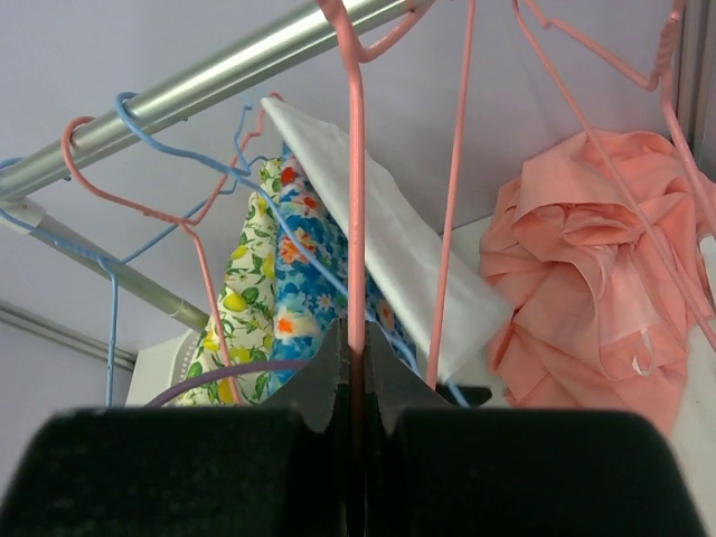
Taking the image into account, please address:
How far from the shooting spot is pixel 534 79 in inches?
21.41

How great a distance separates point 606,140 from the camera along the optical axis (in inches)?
24.62

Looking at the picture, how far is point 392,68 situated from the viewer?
519mm

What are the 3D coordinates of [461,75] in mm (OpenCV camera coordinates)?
(122, -237, 519)

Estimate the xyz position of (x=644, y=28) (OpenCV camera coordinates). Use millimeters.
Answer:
(334, -286, 504)

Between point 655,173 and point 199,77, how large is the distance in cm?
66.5

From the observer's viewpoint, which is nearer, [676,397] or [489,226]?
[676,397]

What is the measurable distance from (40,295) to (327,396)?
979mm

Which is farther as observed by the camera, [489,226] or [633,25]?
[489,226]

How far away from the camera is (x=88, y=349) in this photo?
986 mm

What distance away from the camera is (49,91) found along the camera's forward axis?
510mm

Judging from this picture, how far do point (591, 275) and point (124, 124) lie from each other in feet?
1.856

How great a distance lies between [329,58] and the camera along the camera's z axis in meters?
0.504

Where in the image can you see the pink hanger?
(356, 214)

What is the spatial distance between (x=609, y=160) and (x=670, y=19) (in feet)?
0.600

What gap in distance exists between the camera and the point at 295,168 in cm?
46.1

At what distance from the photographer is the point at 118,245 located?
2.427 ft

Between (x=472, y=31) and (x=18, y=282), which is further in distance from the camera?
(x=18, y=282)

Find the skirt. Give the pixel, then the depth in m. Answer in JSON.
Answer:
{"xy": [593, 279], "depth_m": 0.581}
